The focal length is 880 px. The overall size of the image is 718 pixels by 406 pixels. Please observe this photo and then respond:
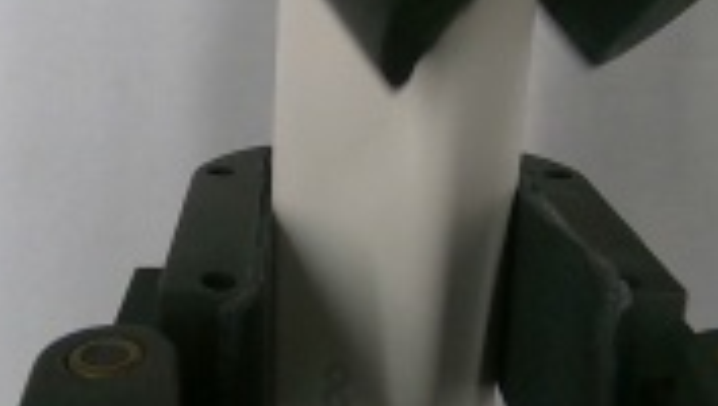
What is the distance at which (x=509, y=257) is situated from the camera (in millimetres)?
82

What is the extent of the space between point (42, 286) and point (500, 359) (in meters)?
0.10

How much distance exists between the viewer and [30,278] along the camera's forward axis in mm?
154

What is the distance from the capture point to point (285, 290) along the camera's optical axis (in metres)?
0.08

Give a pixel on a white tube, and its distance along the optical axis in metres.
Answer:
[395, 318], 0.074 metres

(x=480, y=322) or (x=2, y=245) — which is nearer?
(x=480, y=322)

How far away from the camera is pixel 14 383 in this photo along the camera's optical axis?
15.4 cm

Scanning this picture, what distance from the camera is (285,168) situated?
0.249 ft

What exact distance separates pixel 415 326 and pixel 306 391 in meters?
0.01

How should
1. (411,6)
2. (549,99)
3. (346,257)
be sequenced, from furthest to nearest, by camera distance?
(549,99), (346,257), (411,6)

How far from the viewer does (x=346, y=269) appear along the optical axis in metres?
0.07

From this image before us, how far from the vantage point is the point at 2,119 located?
156 mm

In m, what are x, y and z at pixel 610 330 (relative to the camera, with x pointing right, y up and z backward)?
(0.019, -0.010, -0.066)

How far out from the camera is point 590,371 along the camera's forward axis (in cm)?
6.8

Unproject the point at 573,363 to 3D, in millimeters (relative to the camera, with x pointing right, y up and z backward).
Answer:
(17, -13, -71)

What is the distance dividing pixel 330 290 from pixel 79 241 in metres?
0.09
